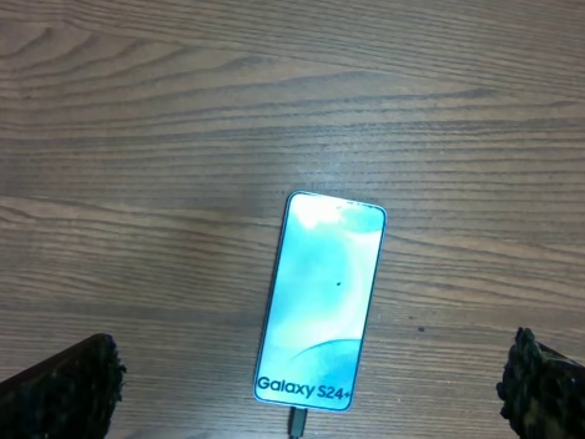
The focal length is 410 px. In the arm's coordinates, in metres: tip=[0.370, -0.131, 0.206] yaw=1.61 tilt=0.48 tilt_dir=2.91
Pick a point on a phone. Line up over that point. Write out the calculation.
Phone: at (333, 227)
Going straight down, the gripper lands at: (280, 263)
Gap right in the image ≈ 0.039 m
Gap up in the image ≈ 0.026 m
Image right, in the arm's axes = (cos(yaw), sin(yaw)) = (cos(1.61), sin(1.61)) = (-0.039, 0.999)
Image up, in the arm's axes = (-sin(yaw), cos(yaw)) = (-0.999, -0.039)
Move = gap right × image right + gap up × image up = 0.039 × (-0.039, 0.999) + 0.026 × (-0.999, -0.039) = (-0.027, 0.038) m
New position = tip + move = (0.370, -0.131) + (-0.027, 0.038) = (0.343, -0.093) m
Distance to move = √((-0.027)² + 0.038²) = 0.047 m
Lined up already (within 0.02 m)? 0.047 ≥ 0.02, so no
